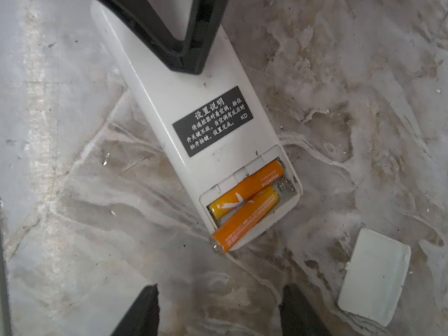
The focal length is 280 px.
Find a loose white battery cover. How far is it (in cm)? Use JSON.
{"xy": [373, 278], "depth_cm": 17.7}
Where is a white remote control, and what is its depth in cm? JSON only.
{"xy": [187, 96], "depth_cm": 13.1}
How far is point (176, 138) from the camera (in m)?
0.129
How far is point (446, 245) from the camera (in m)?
0.193
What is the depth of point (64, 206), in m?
0.136
